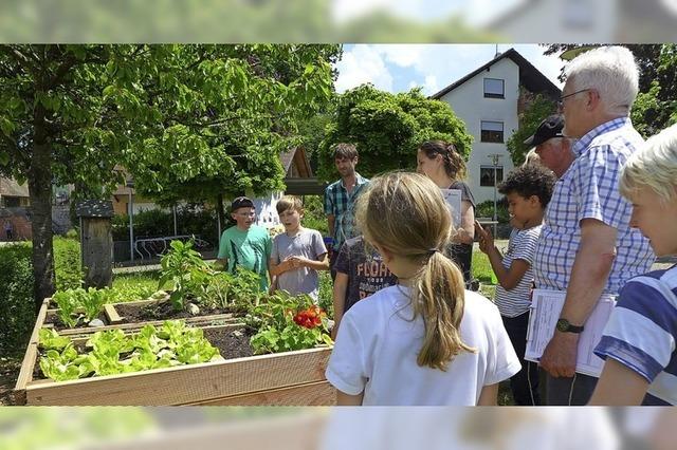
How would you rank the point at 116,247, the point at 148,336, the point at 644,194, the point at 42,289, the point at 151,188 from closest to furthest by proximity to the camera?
the point at 644,194 < the point at 148,336 < the point at 42,289 < the point at 151,188 < the point at 116,247

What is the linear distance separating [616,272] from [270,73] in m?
5.02

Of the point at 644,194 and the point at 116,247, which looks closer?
the point at 644,194

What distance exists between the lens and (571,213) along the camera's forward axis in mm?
1793

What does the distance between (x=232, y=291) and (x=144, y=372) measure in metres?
1.56

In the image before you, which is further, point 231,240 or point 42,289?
point 42,289

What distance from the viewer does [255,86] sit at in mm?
5129

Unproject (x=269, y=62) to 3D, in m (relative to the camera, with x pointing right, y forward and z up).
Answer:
(-0.68, 5.62, 1.60)

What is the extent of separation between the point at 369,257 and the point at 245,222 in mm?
2224

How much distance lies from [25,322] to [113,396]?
3889mm

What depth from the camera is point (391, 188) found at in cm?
129

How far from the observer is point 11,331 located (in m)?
5.47

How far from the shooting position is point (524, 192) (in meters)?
3.01

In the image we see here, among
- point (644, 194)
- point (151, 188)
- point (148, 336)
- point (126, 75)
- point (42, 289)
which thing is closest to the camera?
point (644, 194)

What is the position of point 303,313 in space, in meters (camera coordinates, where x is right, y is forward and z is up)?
(-0.19, 2.98, -0.46)

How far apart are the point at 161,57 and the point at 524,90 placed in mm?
15002

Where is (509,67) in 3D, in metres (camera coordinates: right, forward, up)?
(4.41, 14.73, 4.08)

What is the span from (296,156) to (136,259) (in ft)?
20.8

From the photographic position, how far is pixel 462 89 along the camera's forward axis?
70.4ft

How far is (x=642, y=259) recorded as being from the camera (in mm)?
1716

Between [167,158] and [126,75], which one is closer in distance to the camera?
[126,75]

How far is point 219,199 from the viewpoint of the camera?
16.6 meters

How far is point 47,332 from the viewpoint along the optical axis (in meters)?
2.93
